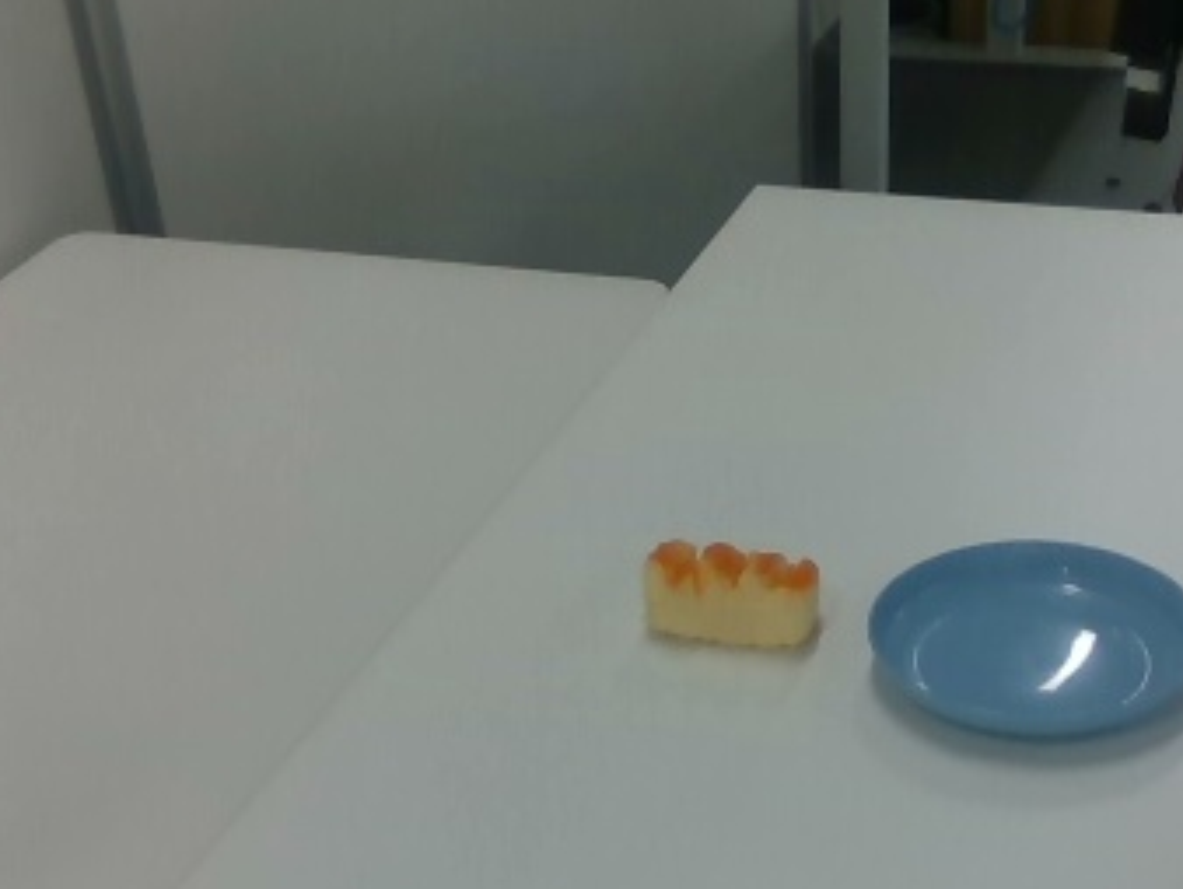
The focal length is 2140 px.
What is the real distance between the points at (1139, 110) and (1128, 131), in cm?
1.5
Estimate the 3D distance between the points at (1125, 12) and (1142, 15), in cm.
2.7
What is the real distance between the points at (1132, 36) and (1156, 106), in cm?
4.2
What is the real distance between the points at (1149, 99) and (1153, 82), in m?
0.009
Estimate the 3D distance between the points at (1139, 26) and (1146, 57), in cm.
2.8
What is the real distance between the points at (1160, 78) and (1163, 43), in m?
0.03
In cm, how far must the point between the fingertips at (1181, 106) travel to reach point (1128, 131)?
5.0
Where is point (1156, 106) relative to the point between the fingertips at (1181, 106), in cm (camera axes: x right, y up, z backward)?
-2.4, -1.5, 4.8
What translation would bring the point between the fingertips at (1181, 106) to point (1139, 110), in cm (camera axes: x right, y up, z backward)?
-3.2, -1.5, 4.4
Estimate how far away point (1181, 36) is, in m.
1.01
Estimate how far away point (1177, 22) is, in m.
1.01
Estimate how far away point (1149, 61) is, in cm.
100.2
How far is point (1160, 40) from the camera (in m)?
0.99
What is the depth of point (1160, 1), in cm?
98.5
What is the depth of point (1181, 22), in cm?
101.0
